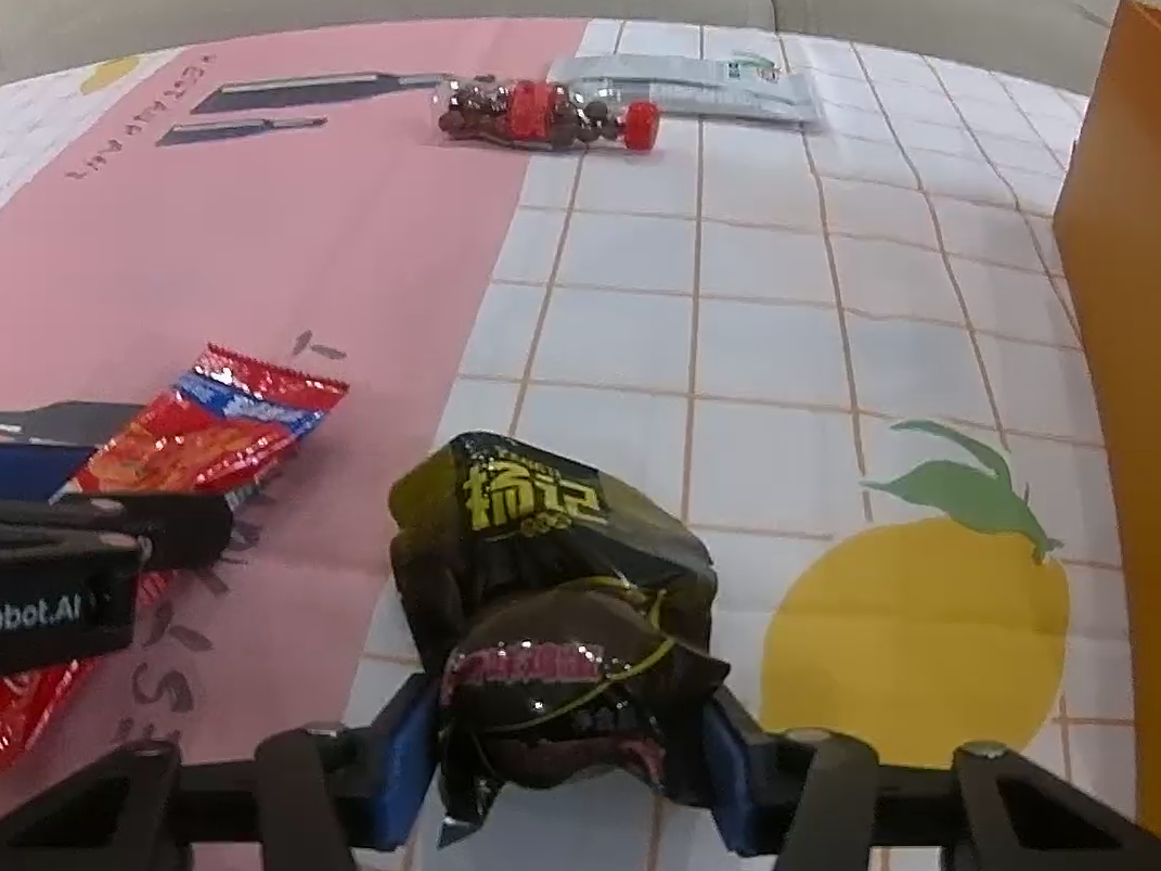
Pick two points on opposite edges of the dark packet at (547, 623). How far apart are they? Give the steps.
Actual size ≈ 5.2 cm
Endpoints: (417, 644), (712, 598)
Apparent size = √((712 − 417)² + (644 − 598)²) = 299 px
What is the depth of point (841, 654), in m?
0.18
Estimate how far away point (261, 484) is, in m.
0.21
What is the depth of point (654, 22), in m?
0.45
